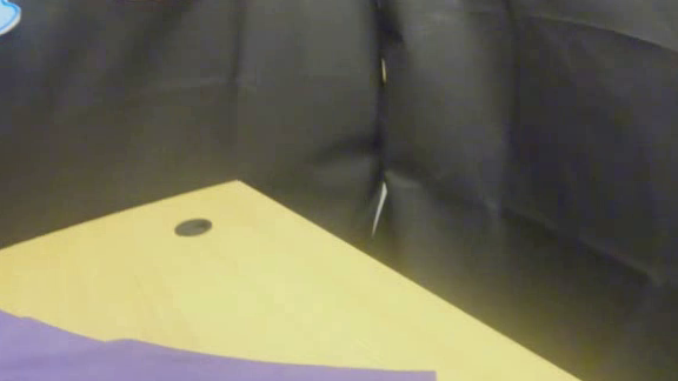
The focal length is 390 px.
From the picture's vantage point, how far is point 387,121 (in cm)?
67.5

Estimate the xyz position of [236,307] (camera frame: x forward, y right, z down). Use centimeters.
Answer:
(34.0, -10.0, 12.8)

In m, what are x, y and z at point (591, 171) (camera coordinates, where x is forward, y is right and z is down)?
(0.458, 0.363, -0.050)

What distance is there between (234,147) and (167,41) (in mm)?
249

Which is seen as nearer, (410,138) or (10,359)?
(10,359)

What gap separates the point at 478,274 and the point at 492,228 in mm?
99

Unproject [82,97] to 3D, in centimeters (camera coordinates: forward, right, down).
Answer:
(45.6, -36.8, -17.9)

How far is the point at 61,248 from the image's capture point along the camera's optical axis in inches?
16.80

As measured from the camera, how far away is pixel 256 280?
388 millimetres

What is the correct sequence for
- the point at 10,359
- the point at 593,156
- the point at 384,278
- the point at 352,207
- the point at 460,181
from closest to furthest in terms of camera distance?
1. the point at 10,359
2. the point at 384,278
3. the point at 593,156
4. the point at 460,181
5. the point at 352,207

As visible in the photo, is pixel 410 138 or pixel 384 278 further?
pixel 410 138

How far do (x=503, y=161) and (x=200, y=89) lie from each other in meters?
0.499

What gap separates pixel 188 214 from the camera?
1.774ft

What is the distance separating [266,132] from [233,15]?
0.811 feet

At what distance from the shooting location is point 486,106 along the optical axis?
21.50 inches

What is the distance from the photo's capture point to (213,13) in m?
0.545

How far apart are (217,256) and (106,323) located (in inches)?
6.44

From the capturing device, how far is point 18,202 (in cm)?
42.7

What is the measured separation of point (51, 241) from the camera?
0.445m

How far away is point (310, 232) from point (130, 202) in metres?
0.318

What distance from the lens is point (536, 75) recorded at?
1.571 ft

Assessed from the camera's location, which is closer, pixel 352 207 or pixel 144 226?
pixel 144 226

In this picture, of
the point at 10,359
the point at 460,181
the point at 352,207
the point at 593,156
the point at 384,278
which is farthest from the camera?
the point at 352,207
